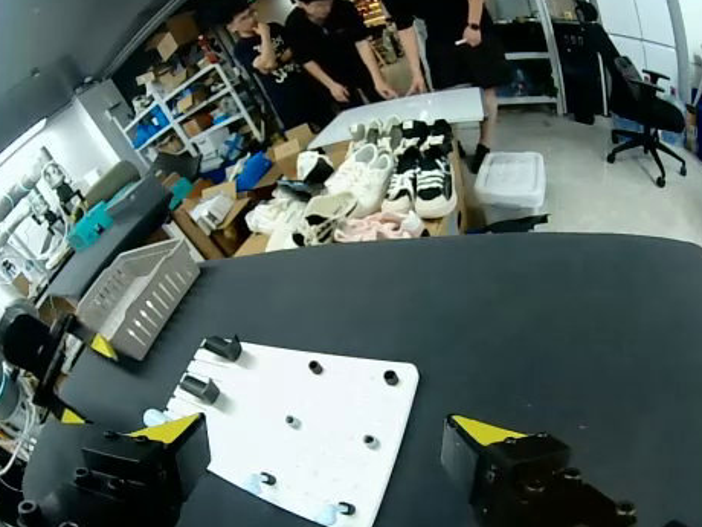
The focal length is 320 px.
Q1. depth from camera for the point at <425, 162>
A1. 89.4 centimetres

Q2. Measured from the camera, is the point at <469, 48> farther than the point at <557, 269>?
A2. yep

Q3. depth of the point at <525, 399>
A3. 22.1 centimetres

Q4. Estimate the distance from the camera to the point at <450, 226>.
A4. 90.0 centimetres

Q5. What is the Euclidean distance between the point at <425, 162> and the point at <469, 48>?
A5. 120.8 centimetres

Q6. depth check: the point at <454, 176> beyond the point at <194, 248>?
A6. nope

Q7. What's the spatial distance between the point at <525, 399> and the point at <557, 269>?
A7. 15.6 centimetres

